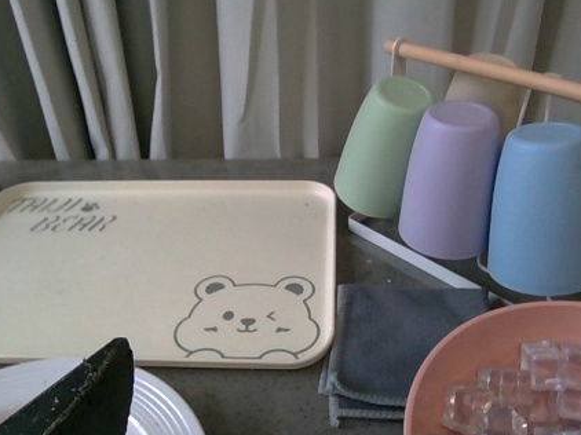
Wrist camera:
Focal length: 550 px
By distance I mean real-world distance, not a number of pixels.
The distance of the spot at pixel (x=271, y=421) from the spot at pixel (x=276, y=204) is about 285 millimetres.
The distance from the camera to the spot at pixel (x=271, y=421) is 357 millimetres.
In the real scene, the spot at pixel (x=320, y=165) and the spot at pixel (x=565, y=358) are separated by 423 millimetres, point to point.
